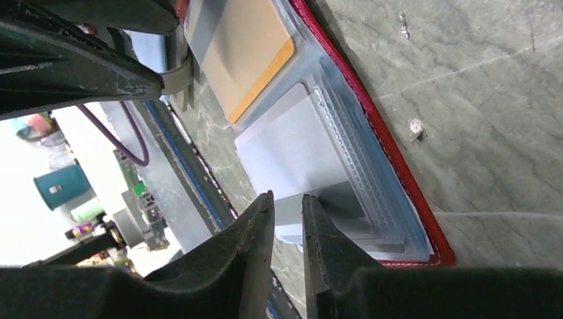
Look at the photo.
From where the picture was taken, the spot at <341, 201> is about 13.6 centimetres away.
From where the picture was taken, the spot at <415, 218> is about 12.0 centimetres away.
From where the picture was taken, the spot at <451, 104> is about 9.7 centimetres away.
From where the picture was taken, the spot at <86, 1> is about 17.6 centimetres away.
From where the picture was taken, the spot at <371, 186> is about 12.3 centimetres away.
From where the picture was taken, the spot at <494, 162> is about 9.3 centimetres away.
